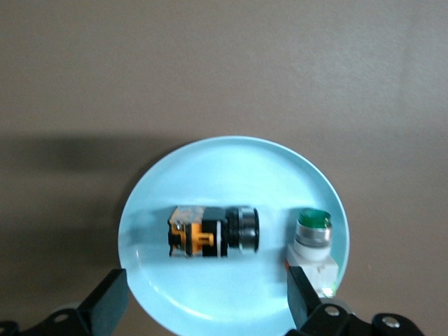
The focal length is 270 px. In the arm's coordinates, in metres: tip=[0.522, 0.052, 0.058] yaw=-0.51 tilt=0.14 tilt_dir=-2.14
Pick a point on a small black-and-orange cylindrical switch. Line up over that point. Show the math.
Small black-and-orange cylindrical switch: pixel (213, 231)
Going straight down, the gripper lands at: (212, 246)
Error right in the image: about 0.001 m
Error up in the image: about 0.011 m
Image right, in the arm's axes = (cos(yaw), sin(yaw)) = (cos(-0.51), sin(-0.51)) = (0.873, -0.488)
Image up, in the arm's axes = (-sin(yaw), cos(yaw)) = (0.488, 0.873)
Move = error right * image right + error up * image up = 0.001 * (0.873, -0.488) + 0.011 * (0.488, 0.873) = (0.006, 0.009) m
Goal = tip + move = (0.522, 0.052) + (0.006, 0.009) = (0.528, 0.061) m
Length of the move = sqrt(0.006^2 + 0.009^2) = 0.011 m
Lined up before the move (within 0.02 m)? 0.011 < 0.02, so yes
